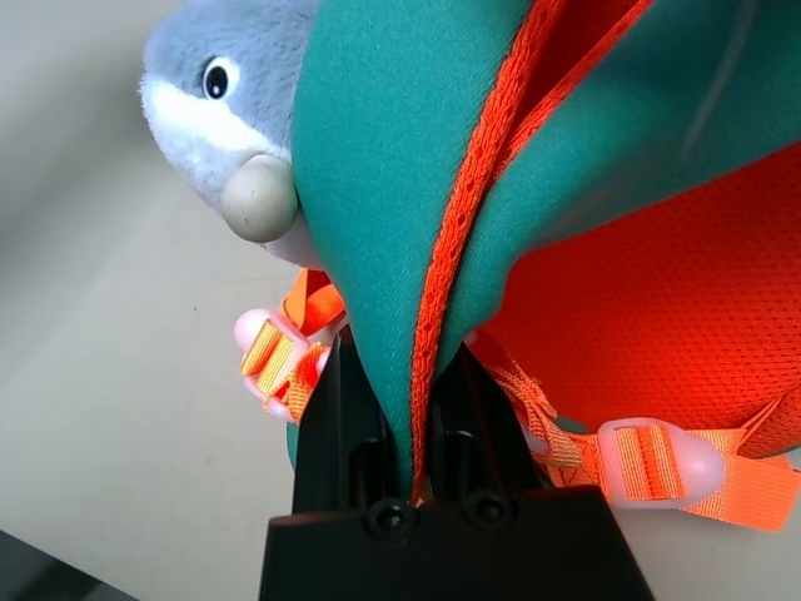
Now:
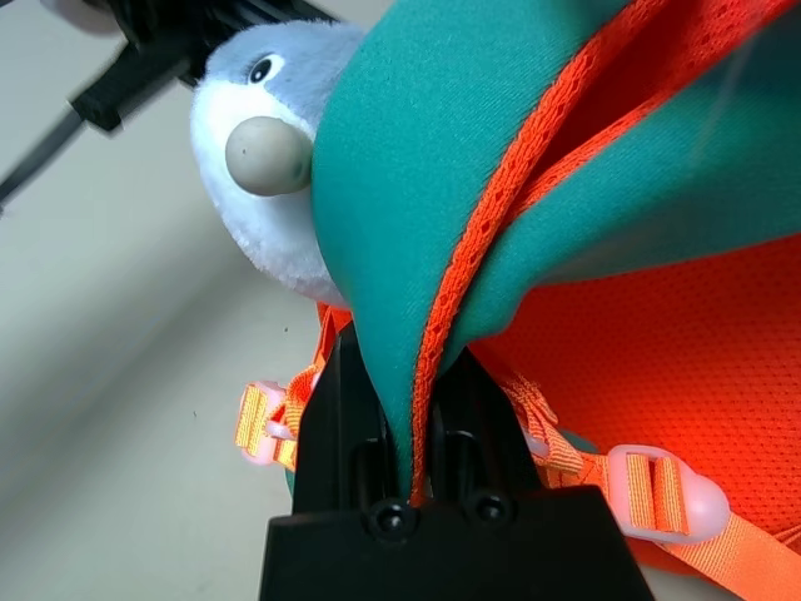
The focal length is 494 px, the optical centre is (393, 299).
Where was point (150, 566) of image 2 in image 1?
[147, 459]
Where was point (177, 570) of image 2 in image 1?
[172, 462]
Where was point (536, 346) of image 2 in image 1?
hidden
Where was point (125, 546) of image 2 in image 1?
[122, 441]
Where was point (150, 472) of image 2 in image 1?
[142, 375]
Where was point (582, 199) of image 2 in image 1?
moved
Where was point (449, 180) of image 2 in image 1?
moved
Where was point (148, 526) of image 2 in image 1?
[142, 424]
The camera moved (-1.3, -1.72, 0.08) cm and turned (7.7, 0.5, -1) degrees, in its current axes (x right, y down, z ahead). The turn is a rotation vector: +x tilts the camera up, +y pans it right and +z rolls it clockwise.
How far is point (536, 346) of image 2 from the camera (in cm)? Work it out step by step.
In image 1: hidden, so can't triangulate
Estimated depth ≈ 18.5 cm
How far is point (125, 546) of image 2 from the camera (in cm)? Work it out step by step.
In image 1: (122, 441)
Lens distortion: small
Without the rotation = (122, 441) rotated by (-7.7, -0.5, 1) degrees = (100, 512)
Disparity in y = 512 - 546 = -34 px
Pixels from centre = 512 - 299 = 213 px
Depth = (focal length × move down - pixels from centre × move ahead) / disparity = (494 × (-1.72) - 213 × 0.08) / (-34) = (-849.68 - 17.04) / (-34) = -866.72 / (-34) = 25.5 cm
